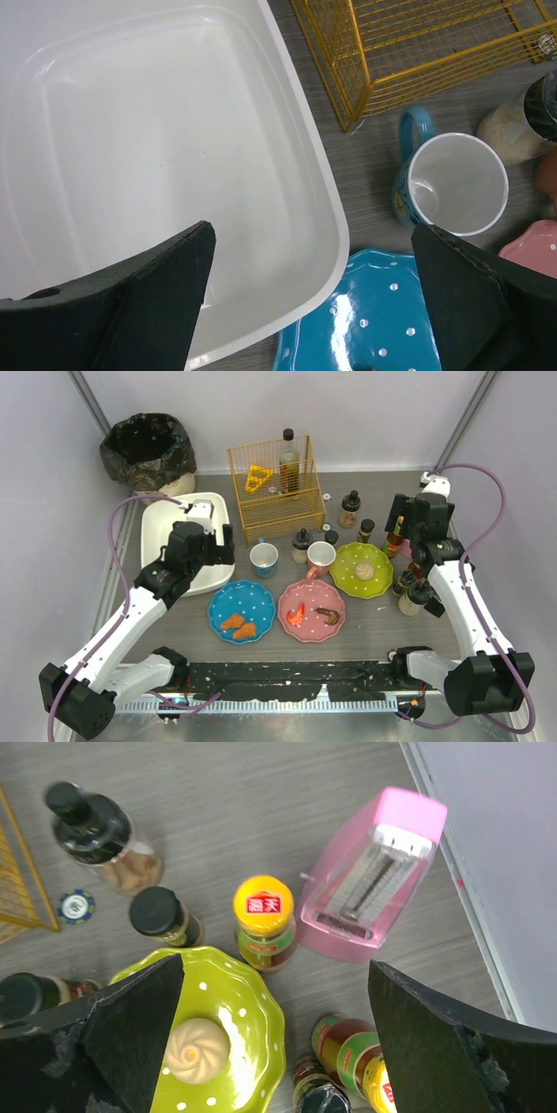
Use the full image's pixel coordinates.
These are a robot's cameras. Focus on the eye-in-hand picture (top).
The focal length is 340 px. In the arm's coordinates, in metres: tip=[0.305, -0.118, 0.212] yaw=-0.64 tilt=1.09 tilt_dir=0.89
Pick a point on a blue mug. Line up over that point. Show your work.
Blue mug: at (452, 184)
Where the gripper would land: (305, 250)
Offset right in the image ~ 0.140 m
Offset up in the image ~ 0.060 m
Image right, in the arm's axes = (cos(yaw), sin(yaw)) = (cos(-0.64), sin(-0.64)) = (0.802, -0.597)
Image up, in the arm's axes = (-sin(yaw), cos(yaw)) = (0.597, 0.802)
Move = offset right * image right + offset up * image up = 0.140 * (0.802, -0.597) + 0.060 * (0.597, 0.802) = (0.148, -0.035) m
Target = tip + move = (0.305, -0.118) + (0.148, -0.035) = (0.453, -0.153) m
Distance to move = sqrt(0.148**2 + (-0.035)**2) = 0.152 m
Lined up before moving (within 0.02 m)? 0.152 >= 0.02, so no
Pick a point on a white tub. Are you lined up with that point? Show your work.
White tub: at (150, 141)
Where the gripper would land: (305, 250)
Offset right in the image ~ -0.162 m
Offset up in the image ~ 0.110 m
Image right, in the arm's axes = (cos(yaw), sin(yaw)) = (cos(-0.64), sin(-0.64)) = (0.802, -0.597)
Image up, in the arm's axes = (-sin(yaw), cos(yaw)) = (0.597, 0.802)
Move = offset right * image right + offset up * image up = -0.162 * (0.802, -0.597) + 0.110 * (0.597, 0.802) = (-0.064, 0.185) m
Target = tip + move = (0.305, -0.118) + (-0.064, 0.185) = (0.241, 0.067) m
Distance to move = sqrt((-0.064)**2 + 0.185**2) = 0.196 m
Lined up (within 0.02 m)? 0.196 >= 0.02, so no
